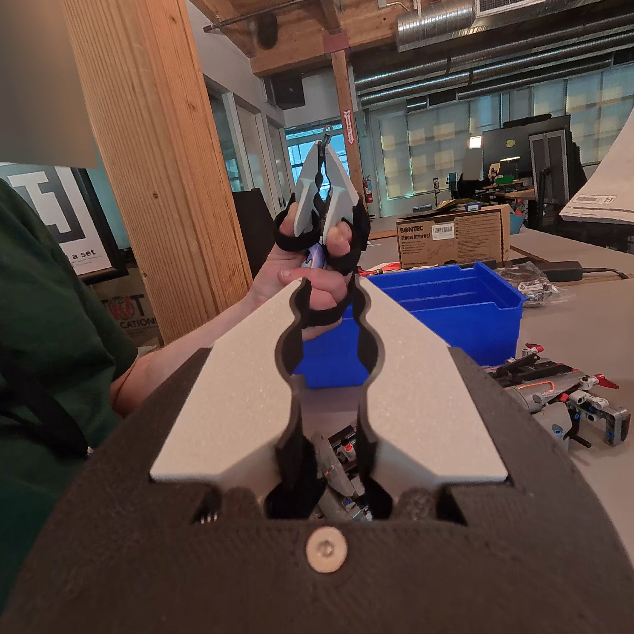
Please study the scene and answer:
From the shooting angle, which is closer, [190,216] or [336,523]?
[336,523]

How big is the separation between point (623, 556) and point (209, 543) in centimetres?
6.3

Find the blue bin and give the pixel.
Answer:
[452,302]

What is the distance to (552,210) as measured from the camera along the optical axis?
2.532m

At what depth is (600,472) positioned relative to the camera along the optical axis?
0.267 m

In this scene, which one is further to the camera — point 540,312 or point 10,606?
point 540,312

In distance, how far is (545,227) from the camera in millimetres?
2568

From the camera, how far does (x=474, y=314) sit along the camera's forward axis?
385 mm

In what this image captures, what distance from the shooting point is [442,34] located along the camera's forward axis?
386.1cm

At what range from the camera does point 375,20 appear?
4.331 metres

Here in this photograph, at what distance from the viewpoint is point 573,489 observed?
0.196 feet

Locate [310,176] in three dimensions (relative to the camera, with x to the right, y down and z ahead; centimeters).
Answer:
(-0.4, -12.3, 29.6)

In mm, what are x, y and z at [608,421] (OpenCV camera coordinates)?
(250, 89, 284)

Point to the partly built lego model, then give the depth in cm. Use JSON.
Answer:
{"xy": [559, 395], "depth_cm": 29.2}

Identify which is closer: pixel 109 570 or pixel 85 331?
pixel 109 570

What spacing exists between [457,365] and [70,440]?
287 mm

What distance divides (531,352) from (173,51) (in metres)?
0.773

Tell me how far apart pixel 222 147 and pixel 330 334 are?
4414mm

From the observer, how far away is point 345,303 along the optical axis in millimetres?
341
